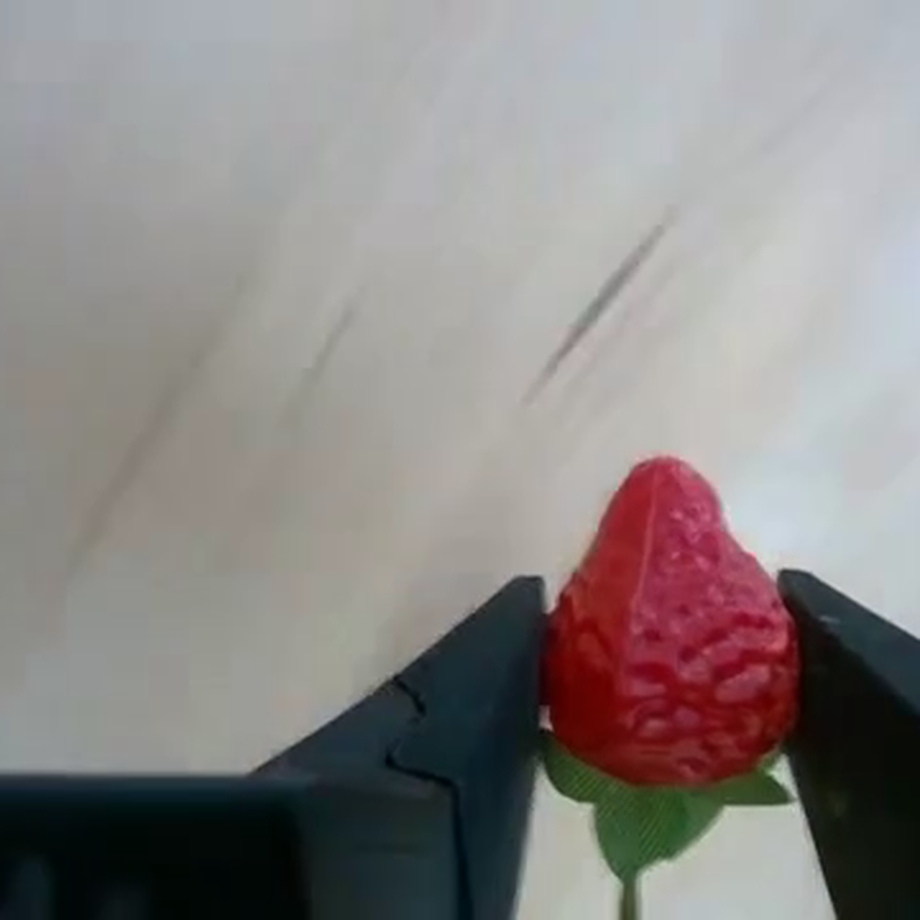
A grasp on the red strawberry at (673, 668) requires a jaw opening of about 2.7 centimetres.
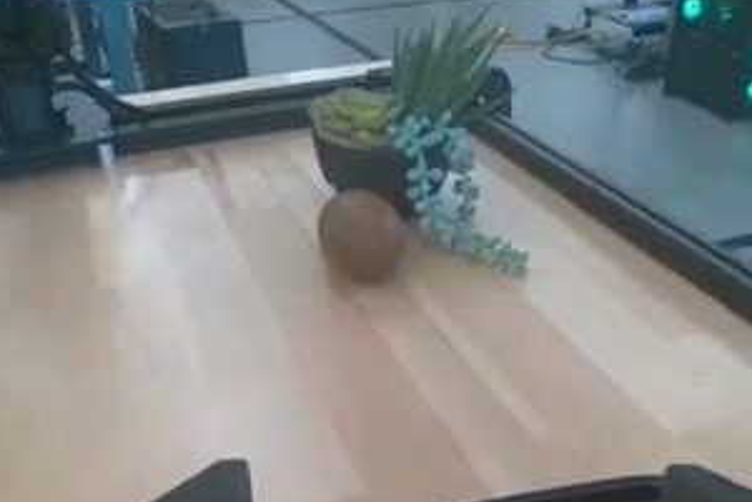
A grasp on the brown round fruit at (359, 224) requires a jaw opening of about 5.6 centimetres.
